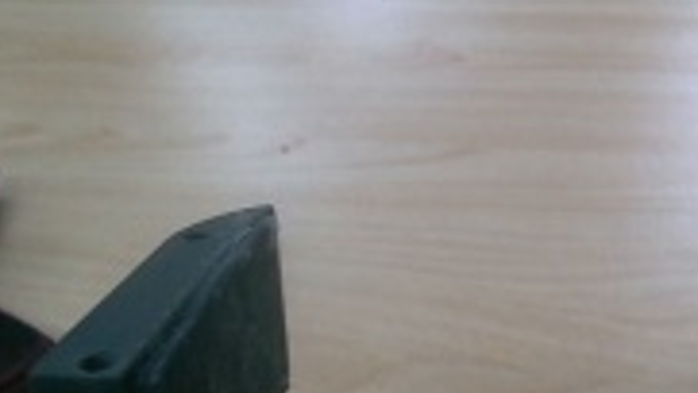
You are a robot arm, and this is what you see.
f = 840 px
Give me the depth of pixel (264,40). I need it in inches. 15.5
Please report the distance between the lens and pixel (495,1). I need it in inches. 15.0
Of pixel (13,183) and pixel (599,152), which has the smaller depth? pixel (599,152)
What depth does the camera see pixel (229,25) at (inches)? 16.2
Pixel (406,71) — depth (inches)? 13.7
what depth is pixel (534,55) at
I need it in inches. 13.3
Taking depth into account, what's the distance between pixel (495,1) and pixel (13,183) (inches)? 8.3
